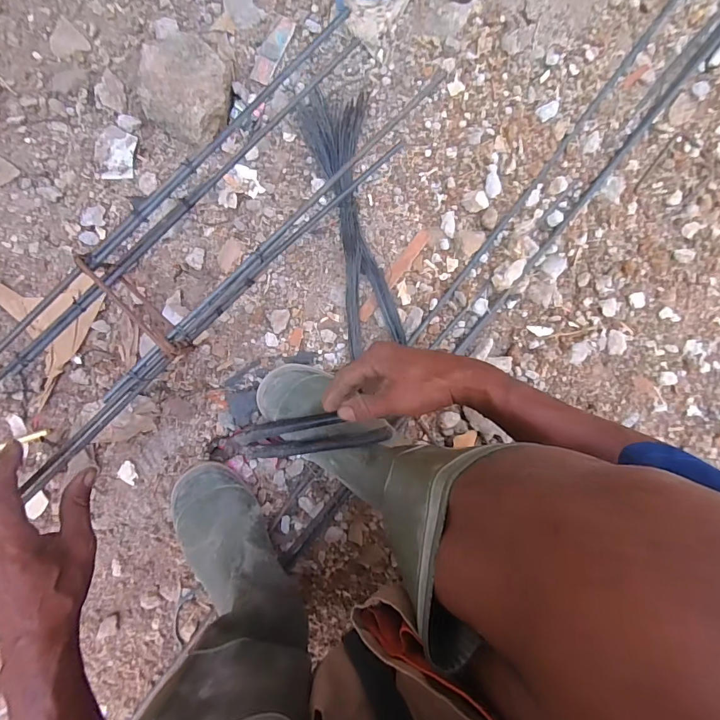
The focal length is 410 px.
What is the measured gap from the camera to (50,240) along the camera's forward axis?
48.0 cm

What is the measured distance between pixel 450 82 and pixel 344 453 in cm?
49.1

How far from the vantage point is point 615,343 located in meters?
0.60

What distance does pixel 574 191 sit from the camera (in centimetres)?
58.3

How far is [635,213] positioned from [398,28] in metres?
0.41

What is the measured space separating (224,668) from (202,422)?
11.08 inches

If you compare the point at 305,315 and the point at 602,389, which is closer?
the point at 305,315

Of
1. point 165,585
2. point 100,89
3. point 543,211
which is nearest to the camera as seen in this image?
point 100,89

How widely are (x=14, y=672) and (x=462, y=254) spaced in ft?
1.98

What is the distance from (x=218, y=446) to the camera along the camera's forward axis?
0.52m

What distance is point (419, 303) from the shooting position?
0.56 meters

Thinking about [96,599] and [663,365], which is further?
[663,365]

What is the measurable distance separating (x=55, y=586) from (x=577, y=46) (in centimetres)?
83.4

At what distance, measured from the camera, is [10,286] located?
1.553ft

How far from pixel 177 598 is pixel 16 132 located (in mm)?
600

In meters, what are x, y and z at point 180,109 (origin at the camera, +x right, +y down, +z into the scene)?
(-0.204, -0.283, 0.461)

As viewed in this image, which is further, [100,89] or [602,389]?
[602,389]

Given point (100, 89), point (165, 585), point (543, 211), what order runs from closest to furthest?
point (100, 89)
point (165, 585)
point (543, 211)

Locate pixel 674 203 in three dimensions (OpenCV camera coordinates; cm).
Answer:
(44.4, -22.1, 60.6)

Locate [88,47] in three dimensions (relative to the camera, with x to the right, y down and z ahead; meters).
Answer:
(-0.319, -0.365, 0.473)

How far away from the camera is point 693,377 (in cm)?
63.2

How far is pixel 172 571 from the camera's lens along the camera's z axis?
527mm

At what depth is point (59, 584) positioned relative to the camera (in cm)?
30.5
